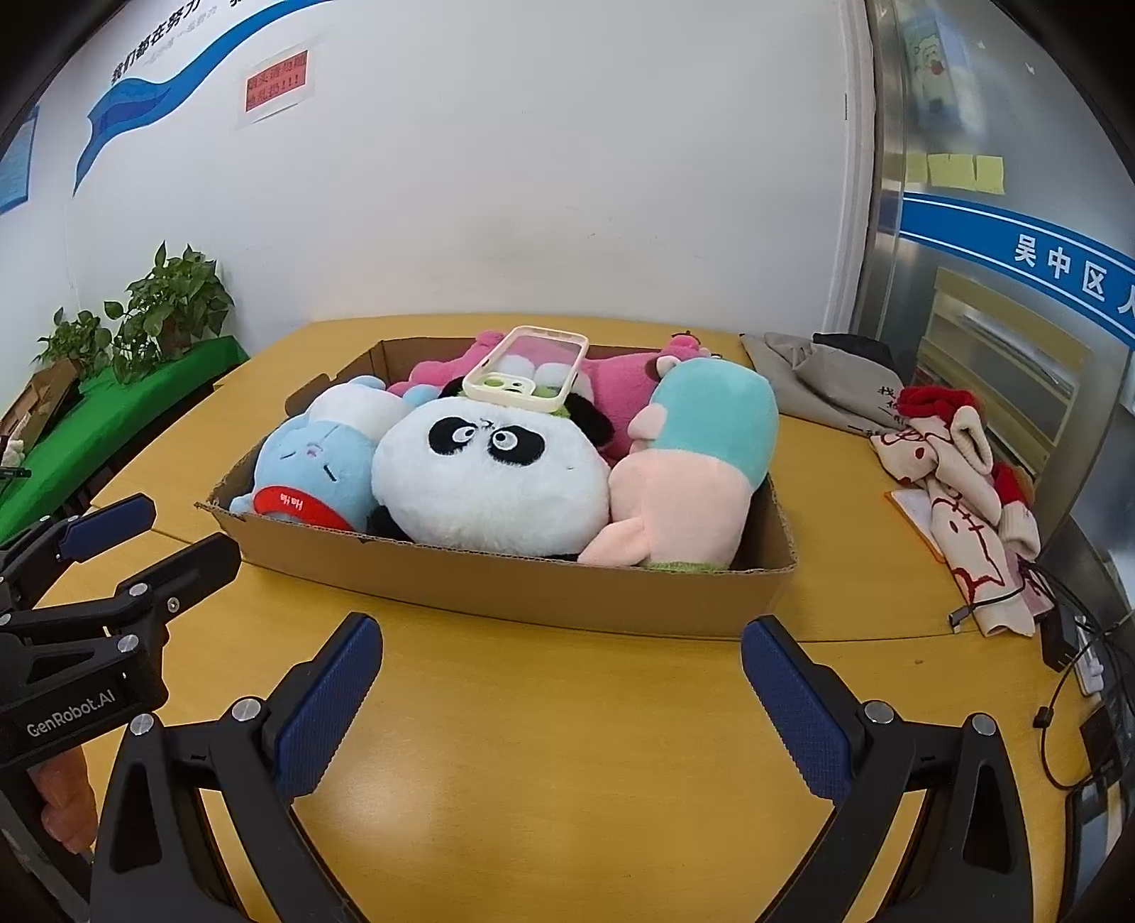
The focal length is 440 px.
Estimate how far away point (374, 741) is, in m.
0.21
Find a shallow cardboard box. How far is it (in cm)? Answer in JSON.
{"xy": [632, 601], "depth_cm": 25.3}
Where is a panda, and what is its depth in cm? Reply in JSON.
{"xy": [474, 476], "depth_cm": 24.2}
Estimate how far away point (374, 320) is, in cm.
90.9
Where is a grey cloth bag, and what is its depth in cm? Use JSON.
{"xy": [837, 389], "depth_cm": 57.2}
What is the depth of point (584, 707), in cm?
24.7
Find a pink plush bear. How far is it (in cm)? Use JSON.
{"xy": [621, 385], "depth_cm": 37.7}
